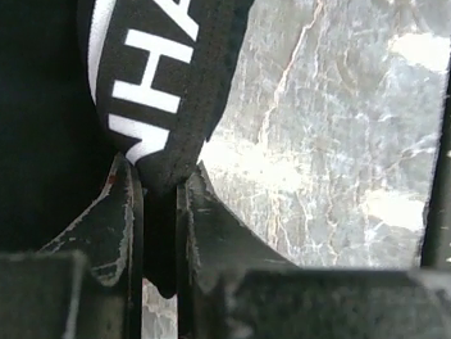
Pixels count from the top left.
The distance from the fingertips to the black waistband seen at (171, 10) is 50 mm.
